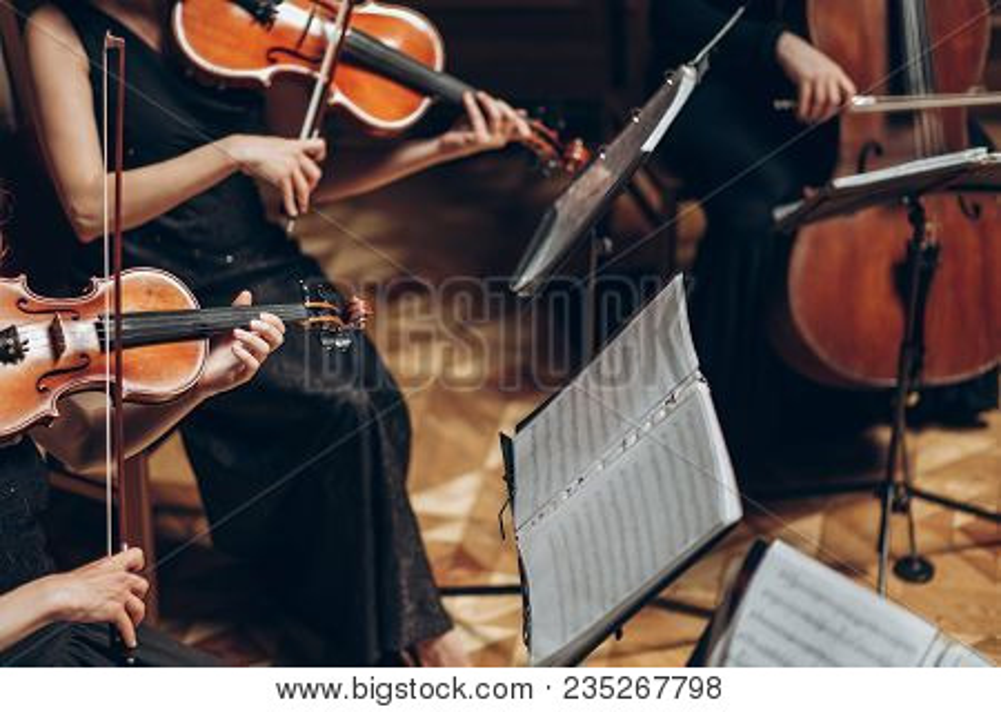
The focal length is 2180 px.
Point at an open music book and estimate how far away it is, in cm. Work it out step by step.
Location: (617, 483)
Edges: (554, 661), (679, 279)
Size in pixels = sqrt((679 - 554)^2 + (661 - 279)^2) = 402 px
Real size: about 44.9 cm
Distance from the camera = focal length * real size / size in pixels = 2180 * 44.9 / 402 = 243.5 cm
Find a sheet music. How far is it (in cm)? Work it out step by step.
Location: (628, 523)
Edges: (532, 659), (717, 426)
Size in pixels = sqrt((717 - 532)^2 + (659 - 426)^2) = 298 px
Real size: about 32.8 cm
Distance from the camera = focal length * real size / size in pixels = 2180 * 32.8 / 298 = 239.9 cm
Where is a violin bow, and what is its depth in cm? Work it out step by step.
Location: (116, 323)
Edges: (112, 34), (121, 661)
Size in pixels = sqrt((121 - 112)^2 + (661 - 34)^2) = 627 px
Real size: about 77.1 cm
Distance from the camera = focal length * real size / size in pixels = 2180 * 77.1 / 627 = 268.1 cm
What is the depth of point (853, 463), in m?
3.760
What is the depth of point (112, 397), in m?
2.691
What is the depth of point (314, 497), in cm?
316.9
